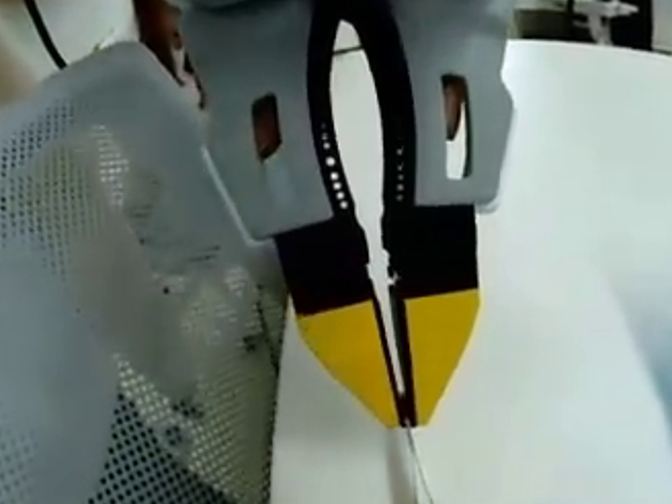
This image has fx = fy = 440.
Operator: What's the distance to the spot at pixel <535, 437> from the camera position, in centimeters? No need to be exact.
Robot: 13 cm
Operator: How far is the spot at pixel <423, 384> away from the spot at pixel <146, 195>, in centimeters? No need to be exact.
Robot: 16 cm
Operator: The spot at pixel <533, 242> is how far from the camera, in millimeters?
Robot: 208 mm
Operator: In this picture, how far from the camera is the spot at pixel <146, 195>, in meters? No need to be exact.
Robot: 0.20 m
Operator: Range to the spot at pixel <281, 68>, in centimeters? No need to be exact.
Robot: 10 cm
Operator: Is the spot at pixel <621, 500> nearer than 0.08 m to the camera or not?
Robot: no
